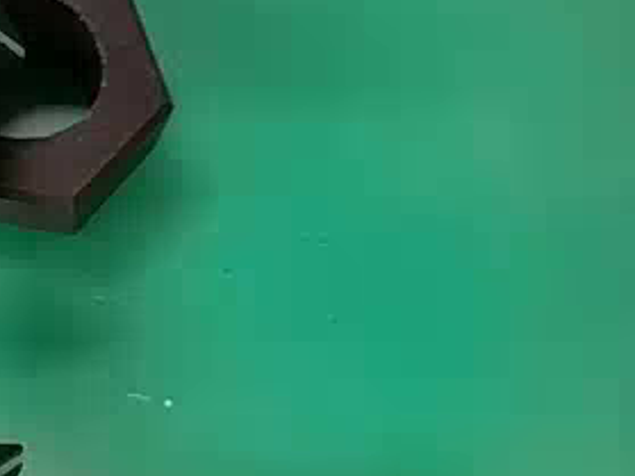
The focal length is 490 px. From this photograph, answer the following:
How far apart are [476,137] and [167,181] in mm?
189

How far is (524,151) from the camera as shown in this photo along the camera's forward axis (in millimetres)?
325

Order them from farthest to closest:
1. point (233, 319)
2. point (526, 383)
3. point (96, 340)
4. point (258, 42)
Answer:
point (526, 383) > point (258, 42) > point (233, 319) > point (96, 340)

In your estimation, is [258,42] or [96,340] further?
[258,42]

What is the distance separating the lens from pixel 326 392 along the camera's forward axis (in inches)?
9.59

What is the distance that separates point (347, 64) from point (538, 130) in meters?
0.138

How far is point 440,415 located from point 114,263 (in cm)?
18.7

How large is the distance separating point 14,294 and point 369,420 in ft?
0.585

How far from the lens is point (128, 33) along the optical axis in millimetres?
175

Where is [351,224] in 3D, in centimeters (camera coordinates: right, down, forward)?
(1.7, -0.7, 26.5)

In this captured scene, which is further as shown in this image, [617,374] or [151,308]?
[617,374]

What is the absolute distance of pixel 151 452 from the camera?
0.206 m

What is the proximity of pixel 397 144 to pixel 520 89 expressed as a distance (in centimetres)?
10.5

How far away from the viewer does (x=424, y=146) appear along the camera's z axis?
0.964ft

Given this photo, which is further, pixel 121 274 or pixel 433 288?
pixel 433 288

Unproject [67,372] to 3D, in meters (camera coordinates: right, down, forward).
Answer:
(-0.107, 0.058, 0.198)

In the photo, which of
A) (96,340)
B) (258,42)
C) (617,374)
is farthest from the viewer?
(617,374)

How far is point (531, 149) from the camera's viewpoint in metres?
0.328

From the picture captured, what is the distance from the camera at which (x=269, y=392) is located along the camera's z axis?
0.759 ft

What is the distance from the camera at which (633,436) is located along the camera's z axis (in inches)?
12.88

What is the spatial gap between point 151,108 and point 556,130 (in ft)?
0.894

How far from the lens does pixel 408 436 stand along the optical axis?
0.259 m

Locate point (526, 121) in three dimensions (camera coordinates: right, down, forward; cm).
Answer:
(13.2, -7.4, 33.0)
